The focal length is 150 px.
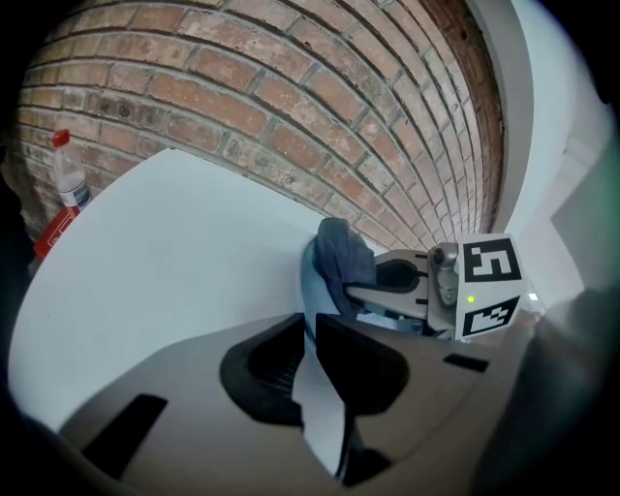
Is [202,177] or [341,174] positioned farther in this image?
[341,174]

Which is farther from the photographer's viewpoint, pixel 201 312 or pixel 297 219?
pixel 297 219

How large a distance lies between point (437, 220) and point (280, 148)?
0.65 m

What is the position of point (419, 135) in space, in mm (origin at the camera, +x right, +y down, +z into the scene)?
(263, -257, 247)

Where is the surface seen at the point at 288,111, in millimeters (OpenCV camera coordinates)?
(-33, -225, 199)

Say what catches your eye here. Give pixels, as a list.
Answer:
- brick wall (291,107)

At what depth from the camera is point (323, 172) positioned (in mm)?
295

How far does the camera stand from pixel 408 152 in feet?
0.92

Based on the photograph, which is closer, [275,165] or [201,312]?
[201,312]

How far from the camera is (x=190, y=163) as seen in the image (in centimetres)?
19.0

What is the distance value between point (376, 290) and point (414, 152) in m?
0.35

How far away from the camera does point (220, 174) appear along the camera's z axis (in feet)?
0.74

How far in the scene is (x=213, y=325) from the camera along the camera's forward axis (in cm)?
11.5

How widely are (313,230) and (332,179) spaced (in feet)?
0.40

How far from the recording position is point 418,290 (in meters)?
0.14

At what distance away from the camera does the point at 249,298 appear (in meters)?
0.15

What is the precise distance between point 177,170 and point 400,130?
424 mm

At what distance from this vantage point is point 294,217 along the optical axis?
29.4cm
